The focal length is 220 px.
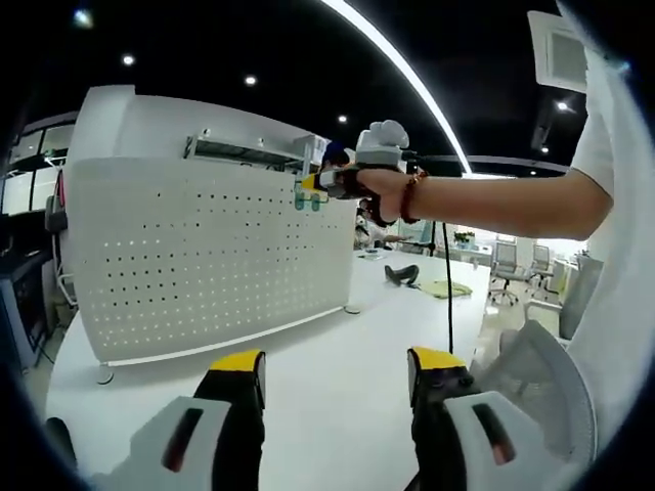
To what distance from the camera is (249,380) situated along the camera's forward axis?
0.076 meters

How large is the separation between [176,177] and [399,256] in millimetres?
1803

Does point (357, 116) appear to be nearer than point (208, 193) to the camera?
No

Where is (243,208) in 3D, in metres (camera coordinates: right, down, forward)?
(-0.177, -0.083, 0.395)

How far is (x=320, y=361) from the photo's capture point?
394 millimetres

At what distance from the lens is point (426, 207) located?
9.28 inches

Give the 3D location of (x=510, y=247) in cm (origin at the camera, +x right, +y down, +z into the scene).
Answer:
(312.8, -5.6, 287.5)

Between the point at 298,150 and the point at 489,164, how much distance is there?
15.200ft

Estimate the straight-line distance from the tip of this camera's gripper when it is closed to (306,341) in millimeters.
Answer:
385

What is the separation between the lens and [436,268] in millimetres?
1408

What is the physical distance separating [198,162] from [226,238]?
0.518 feet

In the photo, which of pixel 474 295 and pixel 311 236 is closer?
pixel 311 236

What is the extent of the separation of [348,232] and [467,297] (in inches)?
24.58

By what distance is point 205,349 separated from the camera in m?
0.362

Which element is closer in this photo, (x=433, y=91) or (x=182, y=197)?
(x=182, y=197)

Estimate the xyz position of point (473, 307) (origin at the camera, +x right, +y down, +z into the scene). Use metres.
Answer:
(0.542, 0.221, 0.688)

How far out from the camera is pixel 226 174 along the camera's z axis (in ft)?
1.168

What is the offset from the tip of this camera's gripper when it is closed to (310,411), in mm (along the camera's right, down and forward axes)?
(-31, 193, 135)

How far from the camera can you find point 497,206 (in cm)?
18.2

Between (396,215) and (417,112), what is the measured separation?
379.5 cm

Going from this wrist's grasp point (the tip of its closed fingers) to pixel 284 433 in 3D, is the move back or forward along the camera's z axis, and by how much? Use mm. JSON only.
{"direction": "forward", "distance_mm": 85}

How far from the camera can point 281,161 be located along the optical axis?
288.9 centimetres

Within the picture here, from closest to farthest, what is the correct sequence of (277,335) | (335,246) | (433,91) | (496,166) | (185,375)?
(185,375) < (277,335) < (335,246) < (433,91) < (496,166)

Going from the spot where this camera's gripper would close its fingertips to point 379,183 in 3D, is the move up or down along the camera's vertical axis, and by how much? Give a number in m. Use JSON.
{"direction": "up", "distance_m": 0.140}

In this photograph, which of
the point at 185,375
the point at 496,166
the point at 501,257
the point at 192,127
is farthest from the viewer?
the point at 496,166

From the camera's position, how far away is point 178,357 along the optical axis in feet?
1.021

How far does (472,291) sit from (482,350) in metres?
1.355
